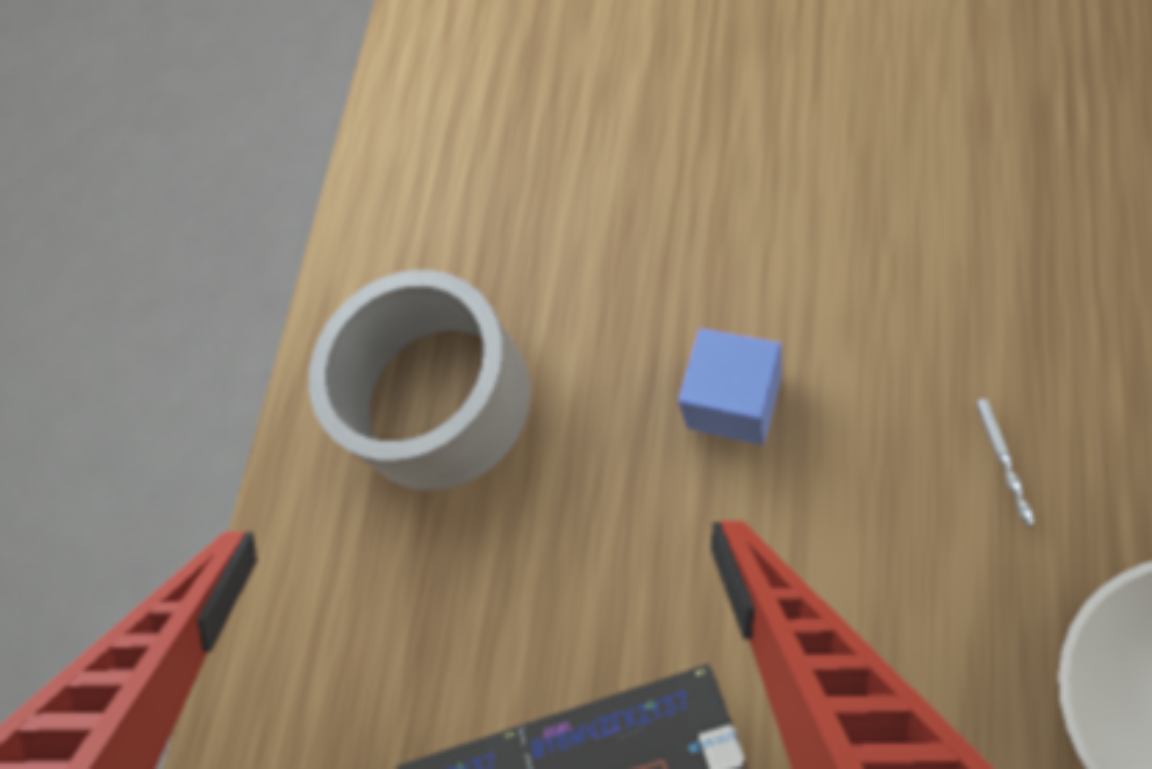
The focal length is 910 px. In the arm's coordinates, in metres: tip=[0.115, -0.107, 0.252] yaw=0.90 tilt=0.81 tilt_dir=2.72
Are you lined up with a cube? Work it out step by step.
Cube: pixel (731, 387)
Where the gripper would land if lowered vertically: (648, 660)
Gap right in the image ≈ 0.047 m
Gap up in the image ≈ 0.103 m
Image right, in the arm's axes = (cos(yaw), sin(yaw)) = (cos(0.90), sin(0.90)) = (0.622, 0.783)
Image up, in the arm's axes = (-sin(yaw), cos(yaw)) = (-0.783, 0.622)
Move = gap right × image right + gap up × image up = 0.047 × (0.622, 0.783) + 0.103 × (-0.783, 0.622) = (-0.051, 0.101) m
Goal = tip + move = (0.115, -0.107) + (-0.051, 0.101) = (0.064, -0.006) m
Length of the move = √((-0.051)² + 0.101²) = 0.113 m
Lined up (within 0.02 m)? 0.113 ≥ 0.02, so no
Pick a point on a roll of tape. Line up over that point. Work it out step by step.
Roll of tape: pixel (381, 340)
Where the gripper would land if lowered vertically: (648, 660)
Gap right in the image ≈ -0.118 m
Gap up in the image ≈ 0.158 m
Image right, in the arm's axes = (cos(yaw), sin(yaw)) = (cos(0.90), sin(0.90)) = (0.622, 0.783)
Image up, in the arm's axes = (-sin(yaw), cos(yaw)) = (-0.783, 0.622)
Move = gap right × image right + gap up × image up = -0.118 × (0.622, 0.783) + 0.158 × (-0.783, 0.622) = (-0.197, 0.006) m
Goal = tip + move = (0.115, -0.107) + (-0.197, 0.006) = (-0.082, -0.101) m
Length of the move = √((-0.197)² + 0.006²) = 0.197 m
Lined up before moving (within 0.02 m)? 0.197 ≥ 0.02, so no
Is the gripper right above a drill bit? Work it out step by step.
Drill bit: pixel (1003, 459)
Where the gripper would land if lowered vertically: (648, 660)
Gap right in the image ≈ 0.149 m
Gap up in the image ≈ 0.070 m
Image right, in the arm's axes = (cos(yaw), sin(yaw)) = (cos(0.90), sin(0.90)) = (0.622, 0.783)
Image up, in the arm's axes = (-sin(yaw), cos(yaw)) = (-0.783, 0.622)
Move = gap right × image right + gap up × image up = 0.149 × (0.622, 0.783) + 0.070 × (-0.783, 0.622) = (0.038, 0.160) m
Goal = tip + move = (0.115, -0.107) + (0.038, 0.160) = (0.153, 0.053) m
Length of the move = √(0.038² + 0.160²) = 0.164 m
Lined up (within 0.02 m)? 0.164 ≥ 0.02, so no
